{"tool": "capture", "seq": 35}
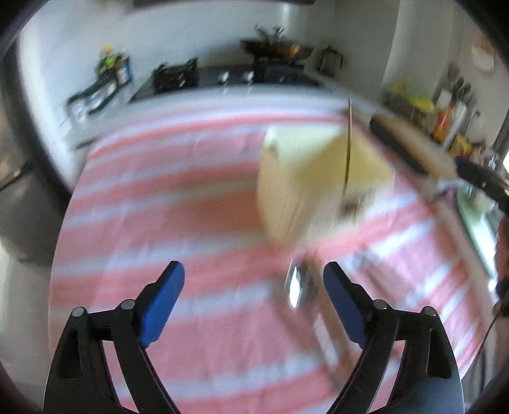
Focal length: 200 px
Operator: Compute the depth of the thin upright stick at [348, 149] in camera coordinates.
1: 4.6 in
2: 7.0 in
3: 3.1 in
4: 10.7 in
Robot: 4
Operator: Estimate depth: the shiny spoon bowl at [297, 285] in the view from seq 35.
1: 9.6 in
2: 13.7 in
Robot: 1
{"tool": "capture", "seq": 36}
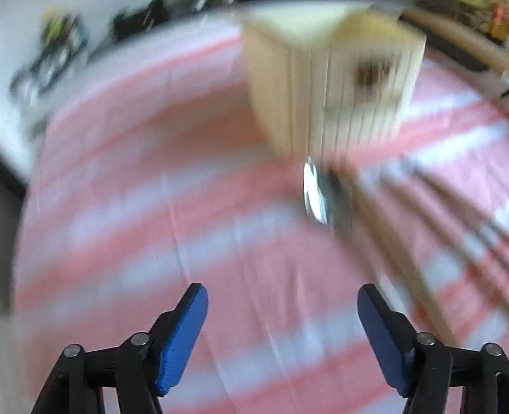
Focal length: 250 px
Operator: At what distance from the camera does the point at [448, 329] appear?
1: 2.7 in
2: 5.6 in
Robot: 2
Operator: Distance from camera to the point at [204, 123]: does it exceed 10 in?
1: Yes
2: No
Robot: 1
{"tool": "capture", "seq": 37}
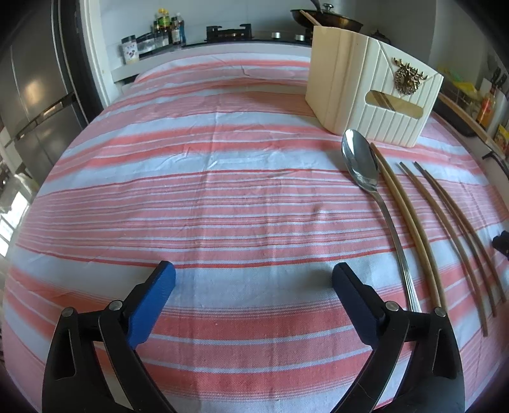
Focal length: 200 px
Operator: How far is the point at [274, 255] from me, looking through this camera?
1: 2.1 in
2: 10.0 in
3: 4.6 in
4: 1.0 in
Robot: 3
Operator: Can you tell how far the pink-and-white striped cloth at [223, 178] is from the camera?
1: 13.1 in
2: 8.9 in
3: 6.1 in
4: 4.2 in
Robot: 3
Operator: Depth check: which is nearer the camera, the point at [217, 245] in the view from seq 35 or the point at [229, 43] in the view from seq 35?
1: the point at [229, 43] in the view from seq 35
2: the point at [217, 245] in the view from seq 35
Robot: 2
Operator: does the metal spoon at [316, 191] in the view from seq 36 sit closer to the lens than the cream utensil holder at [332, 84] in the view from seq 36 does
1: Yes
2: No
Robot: 2
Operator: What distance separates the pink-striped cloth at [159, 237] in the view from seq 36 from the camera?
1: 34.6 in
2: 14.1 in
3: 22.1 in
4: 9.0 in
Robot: 4
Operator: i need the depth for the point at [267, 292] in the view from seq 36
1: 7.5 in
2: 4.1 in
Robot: 1
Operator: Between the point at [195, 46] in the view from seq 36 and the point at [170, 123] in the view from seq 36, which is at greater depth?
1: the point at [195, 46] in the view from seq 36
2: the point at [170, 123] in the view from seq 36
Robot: 1
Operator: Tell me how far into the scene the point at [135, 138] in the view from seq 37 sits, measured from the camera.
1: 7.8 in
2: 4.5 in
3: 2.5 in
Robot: 1
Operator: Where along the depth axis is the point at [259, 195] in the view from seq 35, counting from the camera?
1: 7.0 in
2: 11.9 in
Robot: 2
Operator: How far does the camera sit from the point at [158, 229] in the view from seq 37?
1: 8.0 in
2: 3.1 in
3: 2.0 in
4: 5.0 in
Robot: 4
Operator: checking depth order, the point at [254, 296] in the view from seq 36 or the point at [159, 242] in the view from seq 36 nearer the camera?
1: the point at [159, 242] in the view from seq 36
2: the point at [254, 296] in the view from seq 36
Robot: 2
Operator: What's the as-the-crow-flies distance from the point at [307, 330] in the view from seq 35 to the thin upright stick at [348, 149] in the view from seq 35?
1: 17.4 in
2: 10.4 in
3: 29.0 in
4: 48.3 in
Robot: 2
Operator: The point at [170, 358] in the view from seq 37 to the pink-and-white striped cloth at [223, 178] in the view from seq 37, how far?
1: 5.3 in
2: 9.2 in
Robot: 1
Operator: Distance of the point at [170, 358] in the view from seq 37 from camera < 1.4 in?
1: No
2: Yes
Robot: 1
